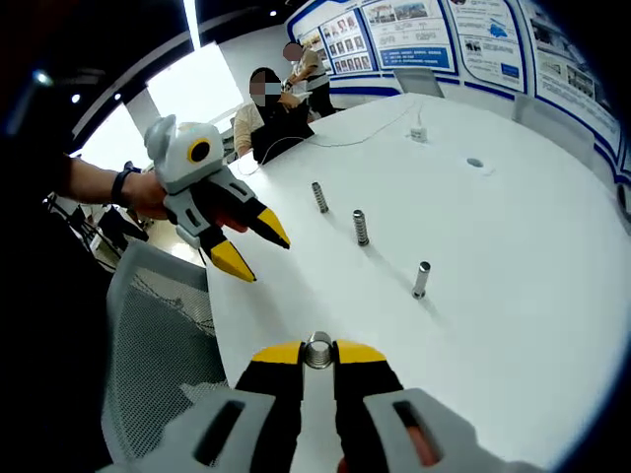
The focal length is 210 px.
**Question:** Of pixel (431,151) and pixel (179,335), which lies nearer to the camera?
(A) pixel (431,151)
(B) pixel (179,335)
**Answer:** (B) pixel (179,335)

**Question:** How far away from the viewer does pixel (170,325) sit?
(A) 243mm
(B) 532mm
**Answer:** (A) 243mm

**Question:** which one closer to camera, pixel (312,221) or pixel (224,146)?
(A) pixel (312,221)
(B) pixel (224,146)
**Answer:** (A) pixel (312,221)

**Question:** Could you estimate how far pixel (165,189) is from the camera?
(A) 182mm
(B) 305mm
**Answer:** (A) 182mm

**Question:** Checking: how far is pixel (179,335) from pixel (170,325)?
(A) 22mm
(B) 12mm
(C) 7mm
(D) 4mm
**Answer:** (A) 22mm

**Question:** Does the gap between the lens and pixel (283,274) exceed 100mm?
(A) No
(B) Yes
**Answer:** (B) Yes

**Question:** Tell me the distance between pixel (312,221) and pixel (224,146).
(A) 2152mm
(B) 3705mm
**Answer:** (A) 2152mm

